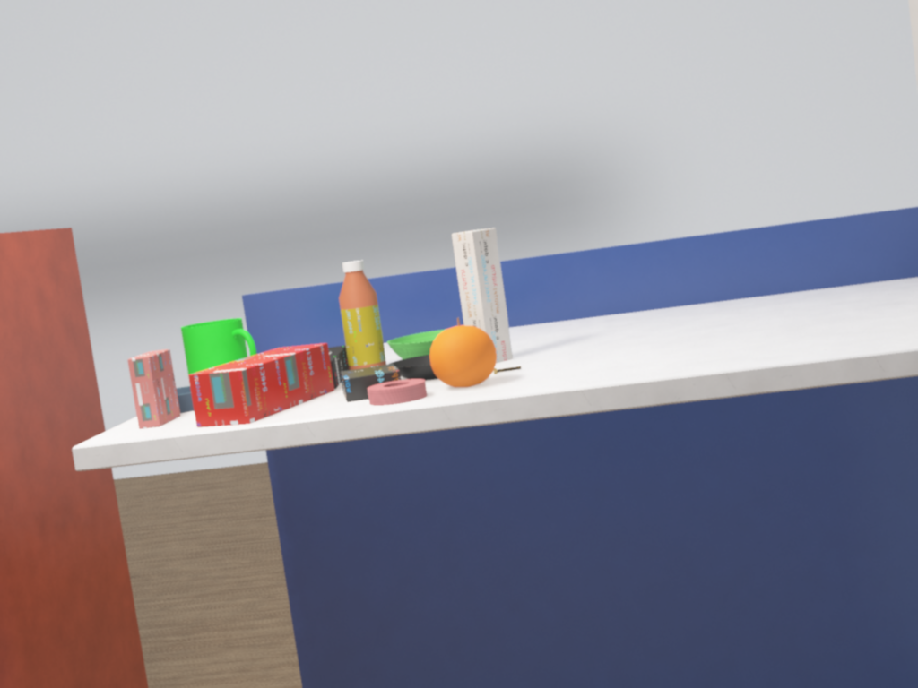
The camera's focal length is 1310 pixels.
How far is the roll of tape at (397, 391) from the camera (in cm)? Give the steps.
Physical span ≈ 6.8 cm
Edges: (368, 396), (425, 388)
Span in pixels = √((425 − 368)² + (396 − 388)²) = 58 px
Depth = focal length × physical span / span in pixels = 1310 × 6.8 / 58 = 153.6 cm
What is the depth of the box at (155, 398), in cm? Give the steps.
Physical span ≈ 9.3 cm
Edges: (148, 352), (160, 427)
Span in pixels = √((160 − 148)² + (427 − 352)²) = 76 px
Depth = focal length × physical span / span in pixels = 1310 × 9.3 / 76 = 160.3 cm
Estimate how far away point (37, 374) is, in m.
2.17
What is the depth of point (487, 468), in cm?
231.5
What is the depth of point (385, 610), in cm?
237.0
